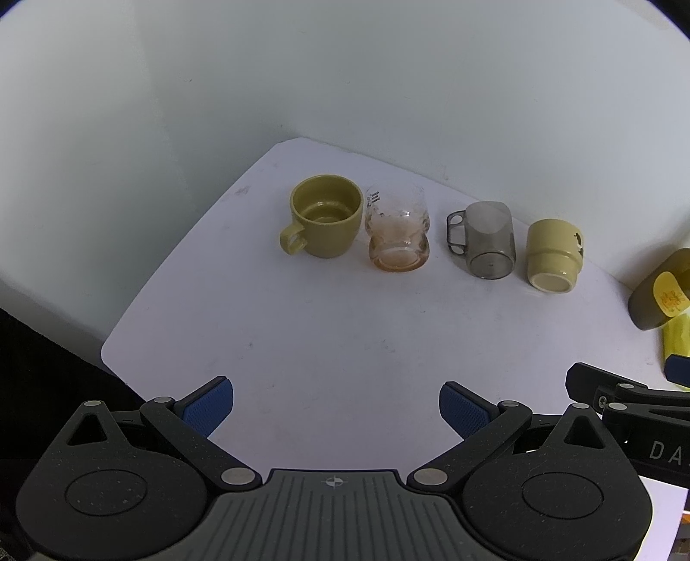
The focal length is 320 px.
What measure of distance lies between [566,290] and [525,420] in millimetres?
385

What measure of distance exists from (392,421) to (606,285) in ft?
1.401

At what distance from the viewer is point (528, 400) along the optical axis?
1.018 ft

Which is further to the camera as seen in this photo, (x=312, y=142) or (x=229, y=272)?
(x=312, y=142)

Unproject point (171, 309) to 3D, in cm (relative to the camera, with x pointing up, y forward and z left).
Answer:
(-1.0, 35.0, 19.9)

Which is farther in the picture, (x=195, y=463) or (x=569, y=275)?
(x=569, y=275)

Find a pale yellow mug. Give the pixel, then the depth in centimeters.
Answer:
(554,255), 33.8 centimeters

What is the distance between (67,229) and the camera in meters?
0.455

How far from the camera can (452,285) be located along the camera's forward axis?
381mm

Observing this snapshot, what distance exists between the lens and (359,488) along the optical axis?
57mm

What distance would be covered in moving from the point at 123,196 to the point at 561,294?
2.736 feet

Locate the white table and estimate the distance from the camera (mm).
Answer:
[337, 337], 344 mm

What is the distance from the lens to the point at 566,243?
0.328 m

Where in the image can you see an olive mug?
[324, 218]

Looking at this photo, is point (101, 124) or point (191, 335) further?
point (101, 124)

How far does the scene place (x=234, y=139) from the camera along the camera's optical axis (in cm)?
54.6

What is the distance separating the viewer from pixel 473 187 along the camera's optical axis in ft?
1.444

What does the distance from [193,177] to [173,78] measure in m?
0.266

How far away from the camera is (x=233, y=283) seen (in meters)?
0.370

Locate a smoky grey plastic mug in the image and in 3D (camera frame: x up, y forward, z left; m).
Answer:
(490, 246), at (0.067, 0.360, -0.185)

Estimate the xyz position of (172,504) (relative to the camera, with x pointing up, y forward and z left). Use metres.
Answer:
(-0.039, 0.046, 0.032)

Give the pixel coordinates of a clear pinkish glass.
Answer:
(398,233)
